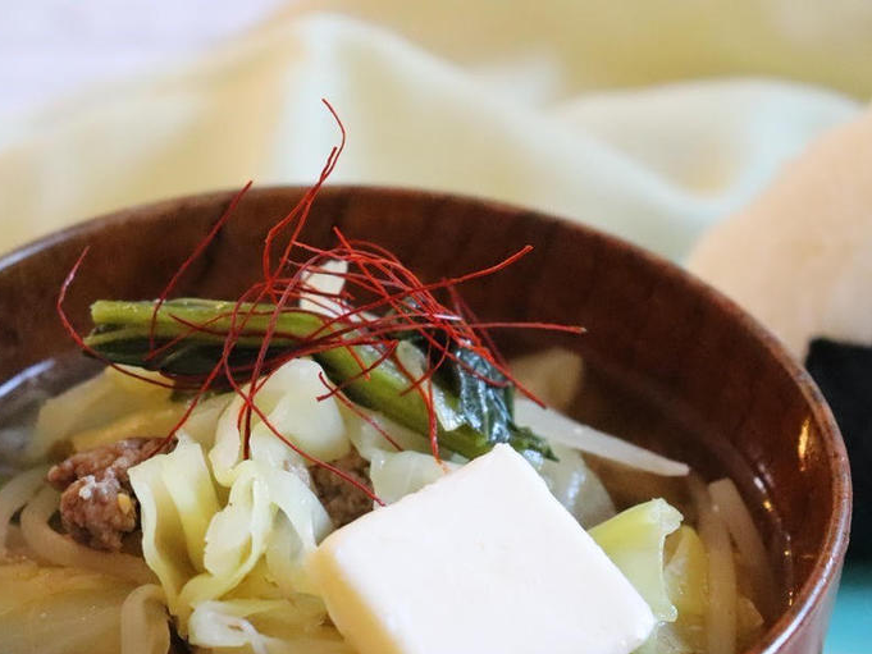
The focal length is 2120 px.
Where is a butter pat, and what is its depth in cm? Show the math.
Pixel: (476, 602)
Opposite edges: (307, 568), (645, 639)
Apparent span = sqrt((645 - 307)^2 + (639 - 568)^2) = 345 px
Physical span ≈ 4.1 cm
Depth = focal length * physical span / apparent span = 2120 * 4.1 / 345 = 25.2 cm
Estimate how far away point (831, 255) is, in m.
0.377
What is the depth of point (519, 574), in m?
0.256
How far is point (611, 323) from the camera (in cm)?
32.0
